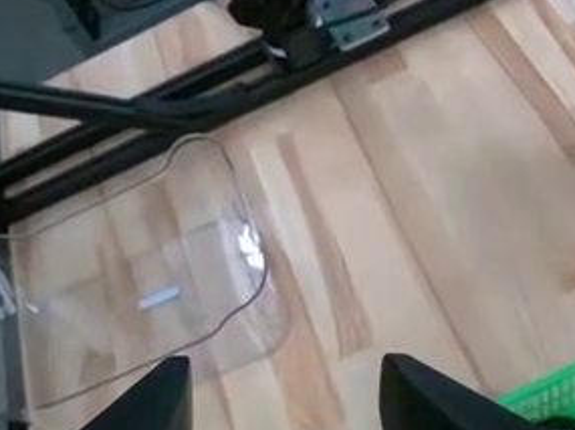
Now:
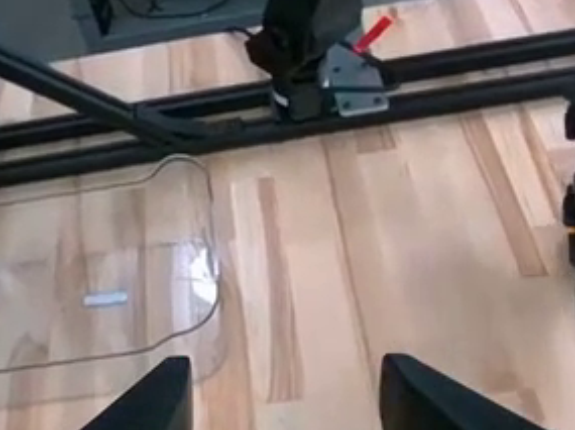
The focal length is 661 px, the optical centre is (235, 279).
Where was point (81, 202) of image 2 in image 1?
[109, 210]
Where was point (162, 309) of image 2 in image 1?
[217, 291]
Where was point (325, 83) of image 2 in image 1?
[318, 22]
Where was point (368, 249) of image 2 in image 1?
[403, 178]
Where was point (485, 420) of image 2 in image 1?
on the gripper
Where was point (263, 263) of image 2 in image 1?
[301, 221]
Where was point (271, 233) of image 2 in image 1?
[302, 188]
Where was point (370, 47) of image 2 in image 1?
out of view
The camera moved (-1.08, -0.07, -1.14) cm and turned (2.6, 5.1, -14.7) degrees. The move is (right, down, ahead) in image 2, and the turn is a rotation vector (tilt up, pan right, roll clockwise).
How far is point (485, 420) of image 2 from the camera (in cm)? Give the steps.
Match in image 1: it moves with the camera, so can't triangulate
Depth by eye ~ 8.0 cm
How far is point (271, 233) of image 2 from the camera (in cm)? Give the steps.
Match in image 1: (302, 188)
Lens distortion: small
With the camera's turn undone = (302, 188) rotated by (-2.6, -5.1, 14.7) degrees = (260, 231)
Parallax in x = 260 - 271 = -11 px
Pixels from centre = 260 - 235 = 25 px
Depth = (focal length * move right - pixels from centre * move ahead) / parallax = (661 * (-1.08) - 25 * (-1.14)) / (-11) = (-713.88 - (-28.5)) / (-11) = -685.38 / (-11) = 62.3 cm
